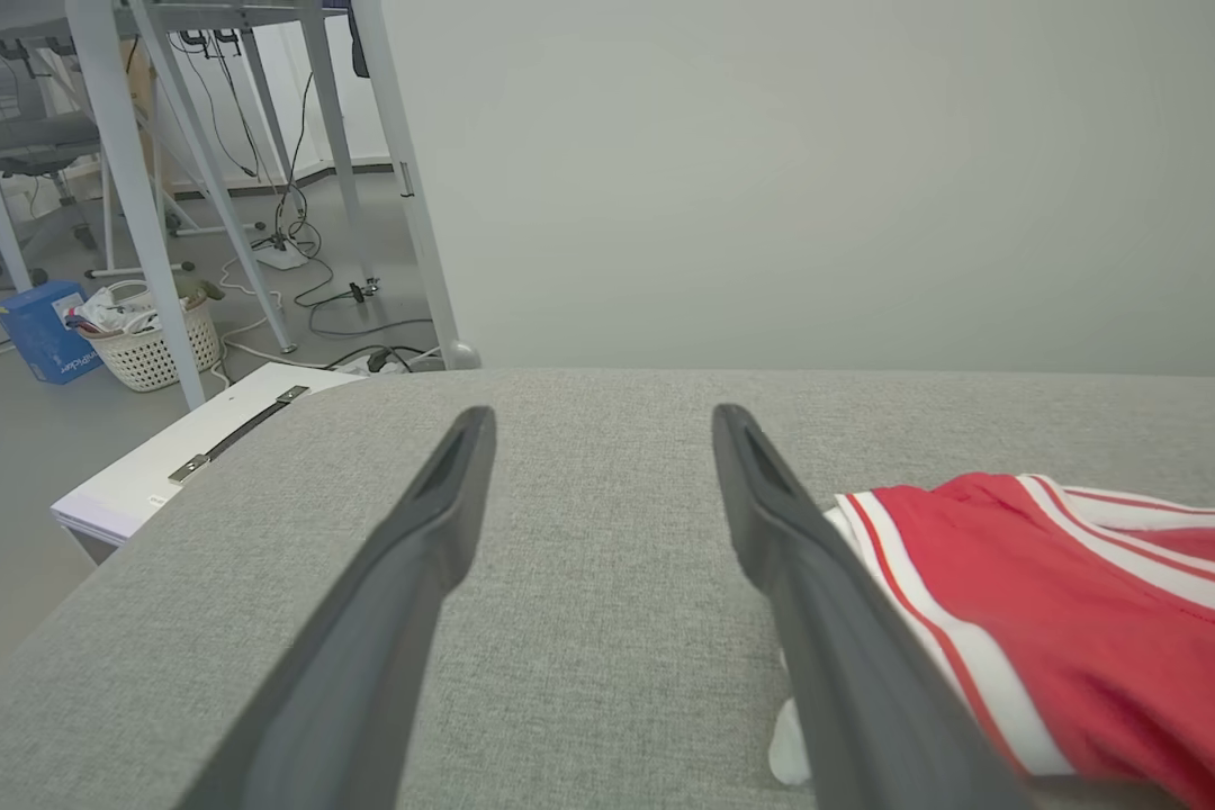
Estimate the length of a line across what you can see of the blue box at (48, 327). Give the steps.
Real size ≈ 20.8 cm
Opposite edges: (33, 289), (70, 379)
Apparent size = √((70 - 33)² + (379 - 289)²) = 97 px
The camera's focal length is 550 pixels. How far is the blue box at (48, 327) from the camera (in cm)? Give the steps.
Depth = focal length × real size / apparent size = 550 × 20.8 / 97 = 117.9 cm
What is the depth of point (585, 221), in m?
0.546
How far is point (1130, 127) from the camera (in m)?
0.402
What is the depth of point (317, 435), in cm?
34.2
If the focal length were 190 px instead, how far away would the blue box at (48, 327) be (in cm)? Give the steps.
Depth = focal length × real size / apparent size = 190 × 20.8 / 97 = 40.7 cm
